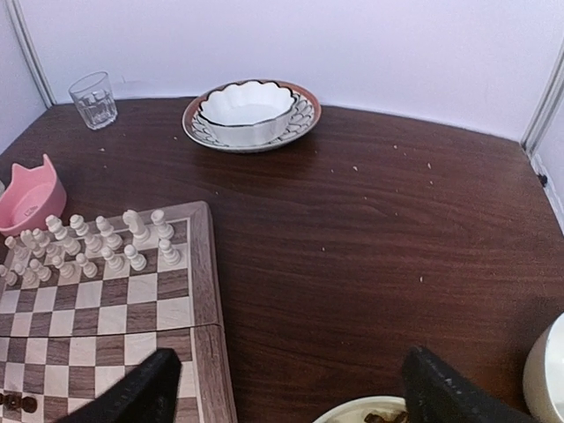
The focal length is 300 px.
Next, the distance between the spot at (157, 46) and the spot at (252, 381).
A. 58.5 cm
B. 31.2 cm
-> A
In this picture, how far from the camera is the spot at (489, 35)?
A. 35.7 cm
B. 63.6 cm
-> A
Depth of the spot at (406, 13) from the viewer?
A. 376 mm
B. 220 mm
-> A
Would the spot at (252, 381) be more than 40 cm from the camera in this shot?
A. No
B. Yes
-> A
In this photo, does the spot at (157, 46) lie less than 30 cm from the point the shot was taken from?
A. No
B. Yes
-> A
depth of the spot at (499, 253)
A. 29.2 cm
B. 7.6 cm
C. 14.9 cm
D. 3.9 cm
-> A
